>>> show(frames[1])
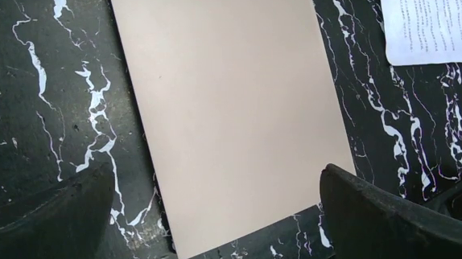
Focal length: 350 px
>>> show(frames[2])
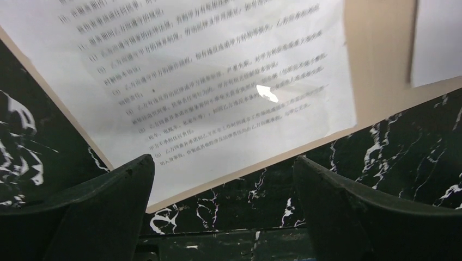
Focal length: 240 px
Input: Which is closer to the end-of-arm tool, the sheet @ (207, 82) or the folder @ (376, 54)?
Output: sheet
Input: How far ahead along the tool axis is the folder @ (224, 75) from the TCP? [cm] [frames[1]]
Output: 19.9
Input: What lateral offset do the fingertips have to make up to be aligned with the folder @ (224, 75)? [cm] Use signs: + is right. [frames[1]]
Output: 0.5
